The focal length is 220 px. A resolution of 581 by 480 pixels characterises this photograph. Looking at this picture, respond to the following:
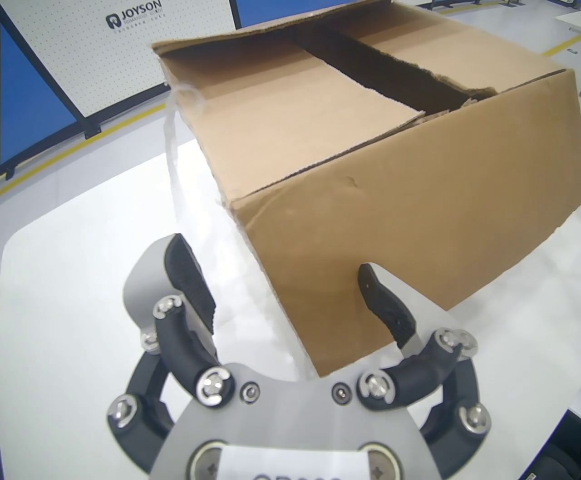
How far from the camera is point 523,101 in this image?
0.128 metres

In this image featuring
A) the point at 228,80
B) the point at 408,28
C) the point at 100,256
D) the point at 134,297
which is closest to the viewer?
the point at 134,297

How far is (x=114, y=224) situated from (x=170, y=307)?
1.086 feet

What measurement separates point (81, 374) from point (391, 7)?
548 millimetres

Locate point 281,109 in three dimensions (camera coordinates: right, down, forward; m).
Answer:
(-0.009, -0.083, 0.136)

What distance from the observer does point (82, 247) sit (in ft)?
0.970

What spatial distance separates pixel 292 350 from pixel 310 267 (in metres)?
0.133

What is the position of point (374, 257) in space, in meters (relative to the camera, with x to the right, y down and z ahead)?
(0.045, 0.010, 0.125)

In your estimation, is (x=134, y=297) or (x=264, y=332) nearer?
(x=134, y=297)

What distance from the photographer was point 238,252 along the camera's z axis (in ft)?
0.889

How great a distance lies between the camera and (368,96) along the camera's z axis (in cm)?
13.4

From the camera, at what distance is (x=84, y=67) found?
1394 millimetres

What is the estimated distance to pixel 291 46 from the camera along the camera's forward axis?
0.648 feet

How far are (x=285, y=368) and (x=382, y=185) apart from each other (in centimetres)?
18.3

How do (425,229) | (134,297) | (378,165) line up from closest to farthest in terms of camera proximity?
1. (134,297)
2. (378,165)
3. (425,229)

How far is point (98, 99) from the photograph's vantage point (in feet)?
5.133

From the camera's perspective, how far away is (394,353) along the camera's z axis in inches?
7.96

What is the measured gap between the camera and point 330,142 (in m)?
0.111

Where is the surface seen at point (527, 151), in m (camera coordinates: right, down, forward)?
(0.165, -0.063, 0.140)

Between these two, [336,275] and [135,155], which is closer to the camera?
[336,275]

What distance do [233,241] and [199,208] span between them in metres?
0.084

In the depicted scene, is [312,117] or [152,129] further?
[152,129]

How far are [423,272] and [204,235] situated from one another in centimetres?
25.5
